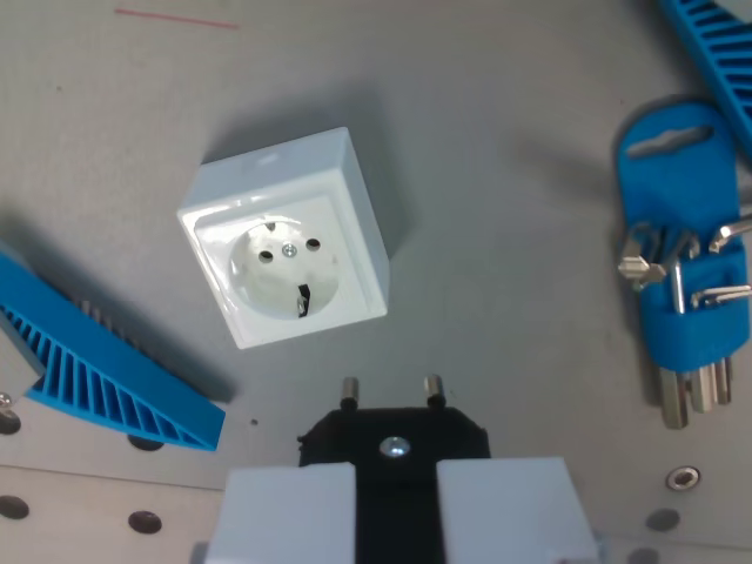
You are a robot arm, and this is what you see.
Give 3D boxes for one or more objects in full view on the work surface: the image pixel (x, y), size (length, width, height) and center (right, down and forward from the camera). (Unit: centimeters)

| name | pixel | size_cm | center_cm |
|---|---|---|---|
| white power socket | [286, 239] | [6.2, 6.0, 5.2] | [-3.1, -1.9, 27.8] |

